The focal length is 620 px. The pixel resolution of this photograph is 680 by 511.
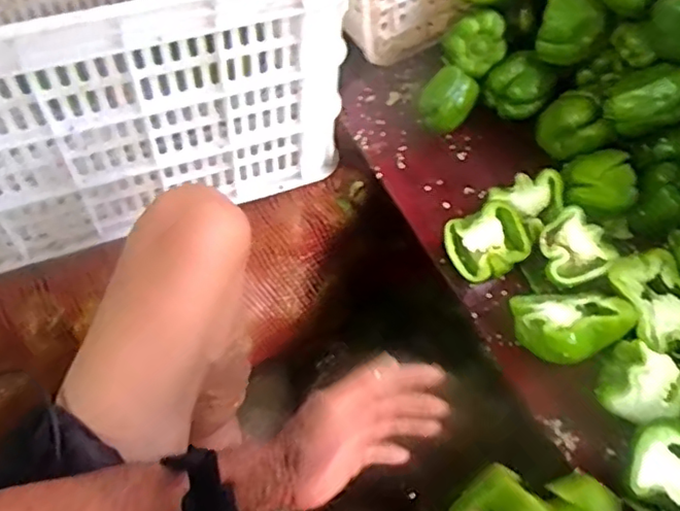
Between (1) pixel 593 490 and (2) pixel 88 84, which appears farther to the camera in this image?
(2) pixel 88 84

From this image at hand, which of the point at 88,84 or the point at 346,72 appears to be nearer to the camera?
the point at 88,84

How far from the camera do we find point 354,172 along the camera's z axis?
2.470ft

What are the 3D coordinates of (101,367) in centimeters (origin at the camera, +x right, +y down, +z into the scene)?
(-17.5, 8.2, 45.6)

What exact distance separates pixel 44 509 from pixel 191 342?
14.5 centimetres

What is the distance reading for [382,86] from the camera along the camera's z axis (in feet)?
2.474

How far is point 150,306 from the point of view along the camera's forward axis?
1.500 feet

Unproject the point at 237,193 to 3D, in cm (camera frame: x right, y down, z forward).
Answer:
(-12.0, -7.3, 72.8)

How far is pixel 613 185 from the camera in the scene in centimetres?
62.1

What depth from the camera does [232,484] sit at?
43.3 centimetres

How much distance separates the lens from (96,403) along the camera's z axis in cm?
45.6

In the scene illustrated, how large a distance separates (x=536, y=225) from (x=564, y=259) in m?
0.050

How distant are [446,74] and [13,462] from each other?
550 millimetres

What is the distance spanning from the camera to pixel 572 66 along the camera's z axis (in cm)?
68.3

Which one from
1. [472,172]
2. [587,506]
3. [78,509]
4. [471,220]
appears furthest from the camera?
[472,172]

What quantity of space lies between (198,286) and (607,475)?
41.9 centimetres

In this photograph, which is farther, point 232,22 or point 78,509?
point 232,22

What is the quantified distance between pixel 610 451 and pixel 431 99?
404mm

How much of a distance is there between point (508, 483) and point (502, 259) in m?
0.341

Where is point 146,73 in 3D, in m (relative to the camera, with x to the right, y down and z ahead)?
(-0.169, -0.160, 0.545)

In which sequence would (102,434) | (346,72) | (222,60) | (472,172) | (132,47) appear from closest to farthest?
(102,434)
(132,47)
(222,60)
(472,172)
(346,72)

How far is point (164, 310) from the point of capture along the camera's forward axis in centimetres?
46.2

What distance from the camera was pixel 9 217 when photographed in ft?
2.104
